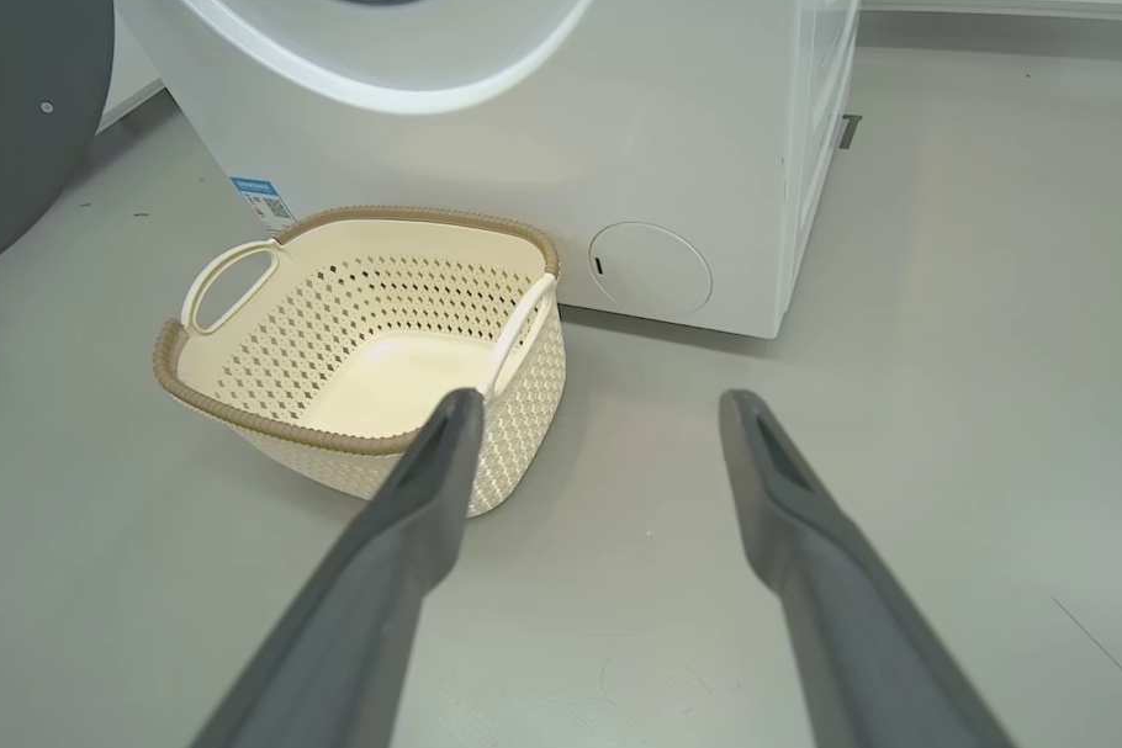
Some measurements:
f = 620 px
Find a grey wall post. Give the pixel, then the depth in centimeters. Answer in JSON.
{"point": null, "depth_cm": null}
Find the small blue label. Give the pixel, then the depth in centimeters. Answer in JSON.
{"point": [262, 197], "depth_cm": 66.2}
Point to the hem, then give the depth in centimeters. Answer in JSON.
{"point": null, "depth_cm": null}
